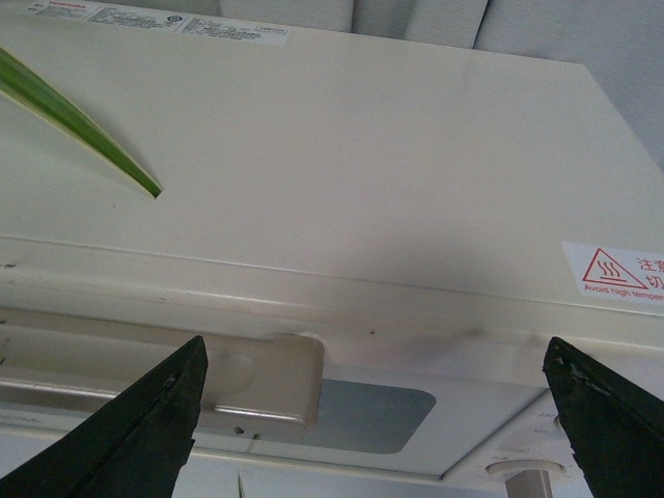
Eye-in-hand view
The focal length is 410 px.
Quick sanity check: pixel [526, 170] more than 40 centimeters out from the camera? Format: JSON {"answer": false}
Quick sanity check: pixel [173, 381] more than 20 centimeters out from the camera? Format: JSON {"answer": false}
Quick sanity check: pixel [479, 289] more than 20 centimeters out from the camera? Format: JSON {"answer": false}
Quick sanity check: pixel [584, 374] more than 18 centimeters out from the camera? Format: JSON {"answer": false}
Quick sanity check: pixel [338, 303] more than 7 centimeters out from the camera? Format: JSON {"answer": true}
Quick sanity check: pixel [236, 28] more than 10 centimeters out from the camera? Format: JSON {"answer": true}
